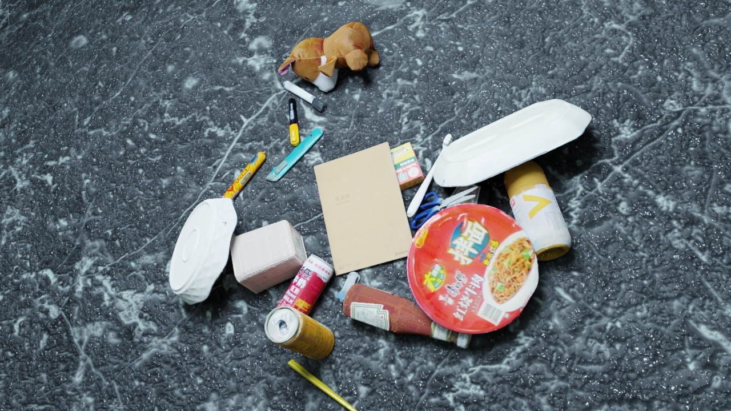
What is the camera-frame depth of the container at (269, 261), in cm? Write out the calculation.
Edges: (233, 269), (304, 245)
True size across the line of sight ≈ 13.5 cm
Size in pixels = √((304 − 233)² + (269 − 245)²) = 75 px
Focal length ≈ 520 px
Distance = focal length × true size / size in pixels = 520 × 13.5 / 75 = 93.6 cm
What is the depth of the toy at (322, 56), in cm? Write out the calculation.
Edges: (280, 74), (368, 29)
True size across the line of sight ≈ 20.6 cm
Size in pixels = √((368 − 280)² + (74 − 29)²) = 99 px
Distance = focal length × true size / size in pixels = 520 × 20.6 / 99 = 108.2 cm
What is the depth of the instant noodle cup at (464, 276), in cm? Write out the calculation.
Edges: (406, 268), (538, 268)
True size across the line of sight ≈ 20.1 cm
Size in pixels = 538 − 406 = 132 px
Distance = focal length × true size / size in pixels = 520 × 20.1 / 132 = 79.2 cm
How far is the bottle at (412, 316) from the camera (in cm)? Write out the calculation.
Edges: (344, 297), (470, 339)
True size across the line of sight ≈ 20.9 cm
Size in pixels = √((470 − 344)² + (339 − 297)²) = 133 px
Distance = focal length × true size / size in pixels = 520 × 20.9 / 133 = 81.7 cm
